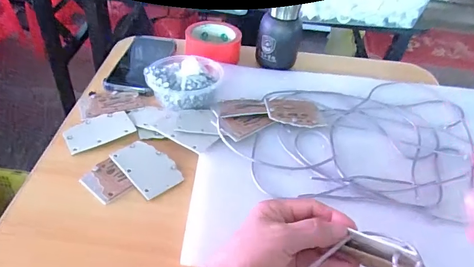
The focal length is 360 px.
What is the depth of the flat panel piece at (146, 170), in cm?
43.7
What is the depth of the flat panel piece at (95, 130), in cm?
47.7
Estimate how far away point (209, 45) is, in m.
0.627
